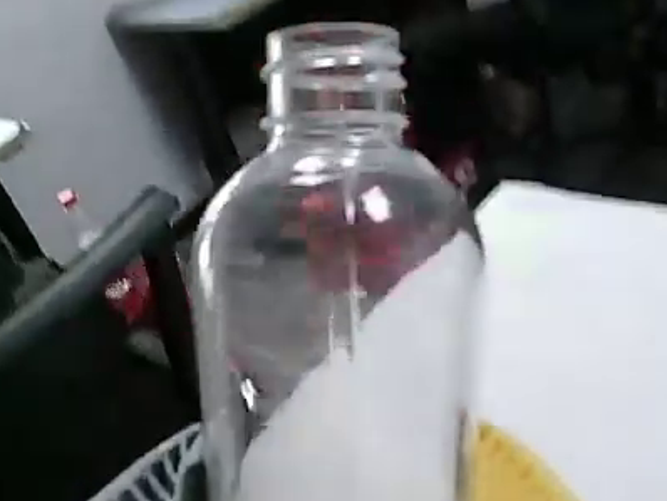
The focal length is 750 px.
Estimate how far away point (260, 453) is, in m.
0.11
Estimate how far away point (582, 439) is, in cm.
52.9
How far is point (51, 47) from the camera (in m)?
2.07
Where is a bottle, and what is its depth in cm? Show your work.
Pixel: (337, 262)
Edges: (200, 358), (465, 358)
Apparent size = 465 - 200 = 265 px
Actual size ~ 4.0 cm
Distance from the camera = focal length * actual size / apparent size = 750 * 4.0 / 265 = 11.3 cm
